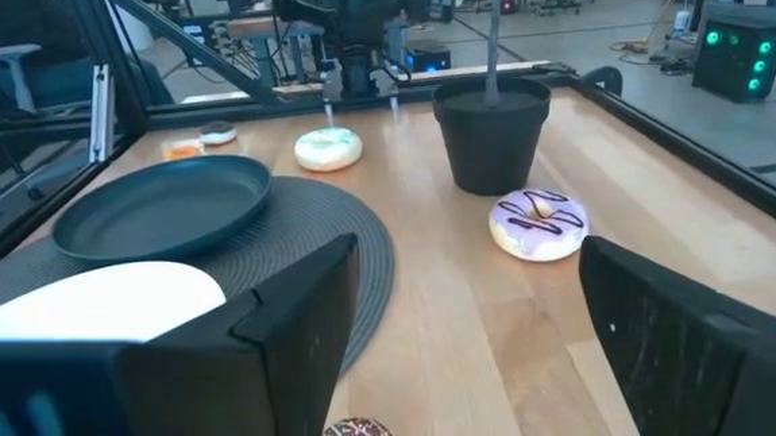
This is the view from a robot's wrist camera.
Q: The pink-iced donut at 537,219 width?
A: I'd put it at 7.8 cm.
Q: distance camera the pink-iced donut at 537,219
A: Approximately 36.5 cm.
